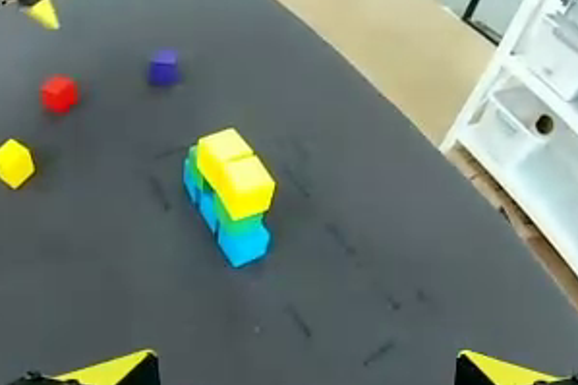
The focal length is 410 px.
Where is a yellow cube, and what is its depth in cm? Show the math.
Location: (246, 190)
Endpoints: (228, 163), (262, 213)
Size in pixels = sqrt((262 - 228)**2 + (213 - 163)**2) = 60 px
True size ~ 4.3 cm
Depth = focal length * true size / size in pixels = 410 * 4.3 / 60 = 29.4 cm
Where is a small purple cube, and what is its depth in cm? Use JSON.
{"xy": [165, 74], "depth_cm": 45.0}
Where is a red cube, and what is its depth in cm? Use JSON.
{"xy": [58, 91], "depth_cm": 36.5}
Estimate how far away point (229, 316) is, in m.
0.307
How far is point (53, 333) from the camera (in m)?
0.251
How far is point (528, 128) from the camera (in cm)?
140.2
